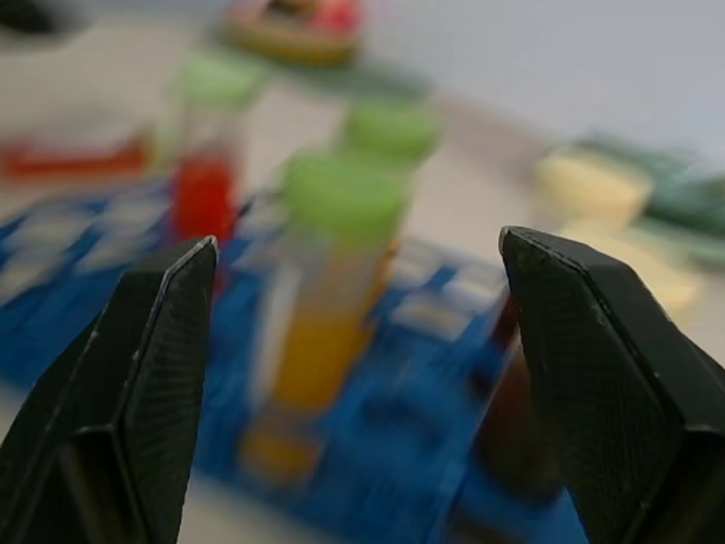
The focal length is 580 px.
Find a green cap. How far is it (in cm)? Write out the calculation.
Pixel: (335, 195)
Endpoints: (283, 178), (401, 217)
Apparent size = √((401 - 283)² + (217 - 178)²) = 124 px
True size ≈ 3.3 cm
Distance = focal length × true size / apparent size = 580 × 3.3 / 124 = 15.4 cm
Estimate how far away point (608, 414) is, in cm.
6.8
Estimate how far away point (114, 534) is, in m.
0.063
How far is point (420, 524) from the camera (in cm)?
17.8
